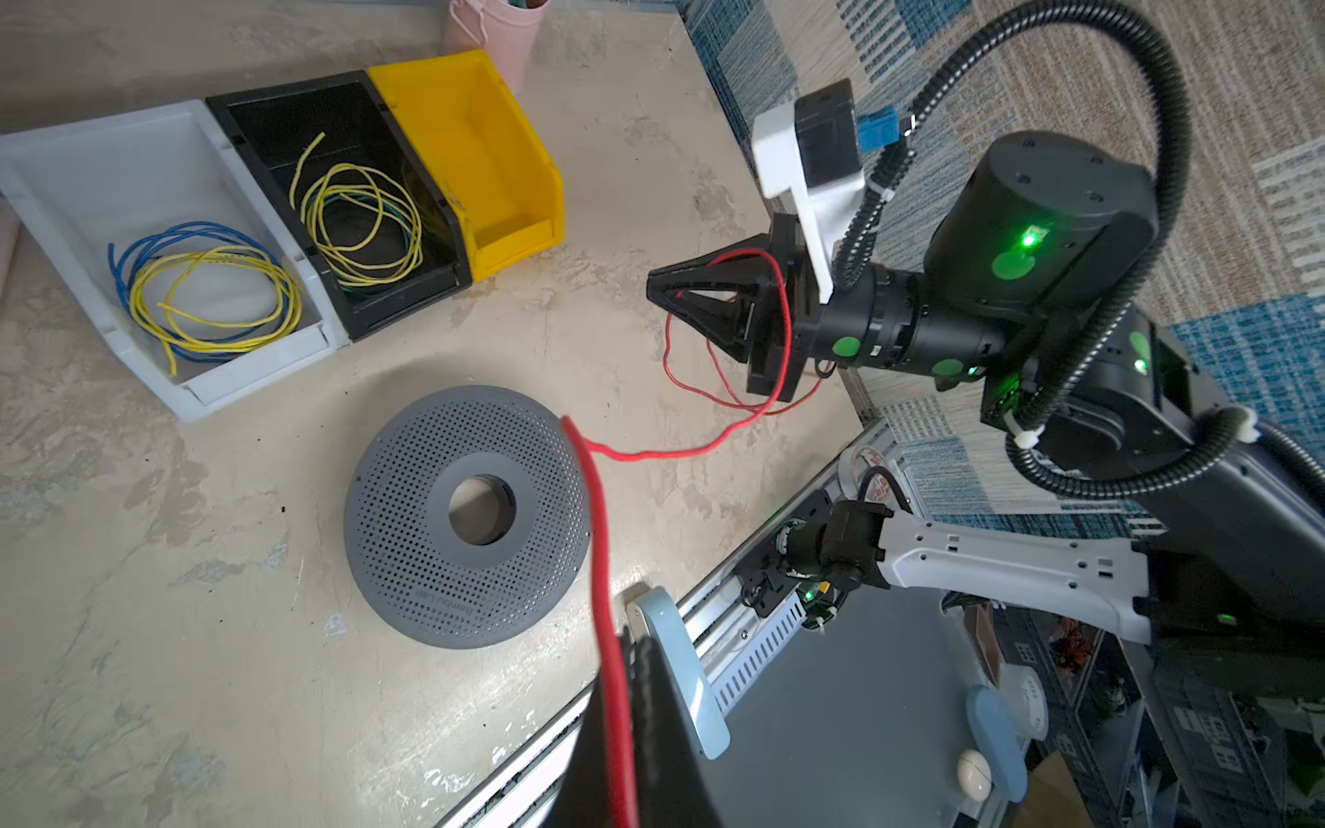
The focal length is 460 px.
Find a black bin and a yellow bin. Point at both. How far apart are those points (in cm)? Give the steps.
Black bin: at (273, 119), depth ≈ 37.4 cm
Yellow bin: at (453, 105), depth ≈ 48.9 cm
Gap across the image ≈ 12.7 cm
Depth gap = 48.9 - 37.4 = 11.5 cm
Distance = √(gap across the image² + depth gap²) = √(12.7² + 11.5²) = 17.1 cm
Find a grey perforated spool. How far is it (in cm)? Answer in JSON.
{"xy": [457, 593], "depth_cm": 36.6}
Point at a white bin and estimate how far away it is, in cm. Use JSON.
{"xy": [103, 182], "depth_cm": 33.1}
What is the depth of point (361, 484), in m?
0.350
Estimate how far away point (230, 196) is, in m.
0.387
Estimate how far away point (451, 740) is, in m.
0.401
